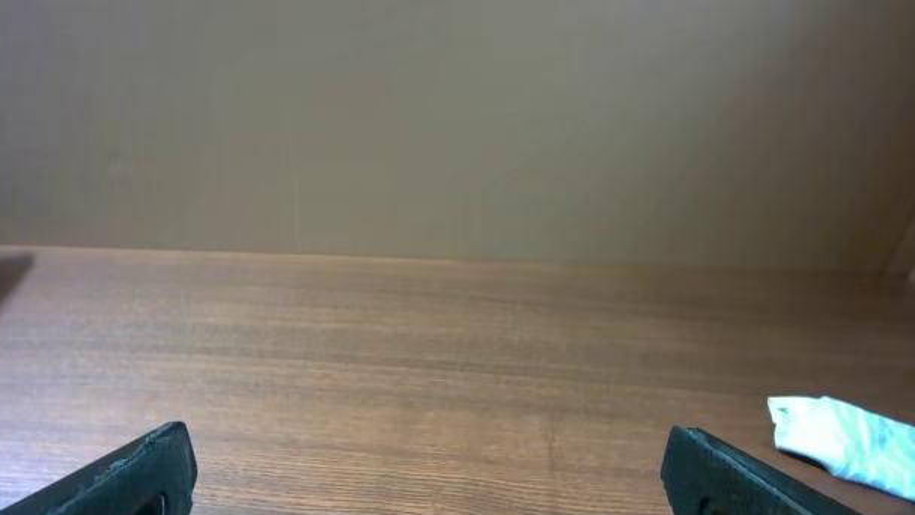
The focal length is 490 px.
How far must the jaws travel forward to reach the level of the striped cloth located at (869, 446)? ~179 millimetres
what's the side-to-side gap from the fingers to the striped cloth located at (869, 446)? 289 millimetres to the right
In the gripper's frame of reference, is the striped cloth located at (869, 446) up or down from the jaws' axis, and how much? 174 millimetres down
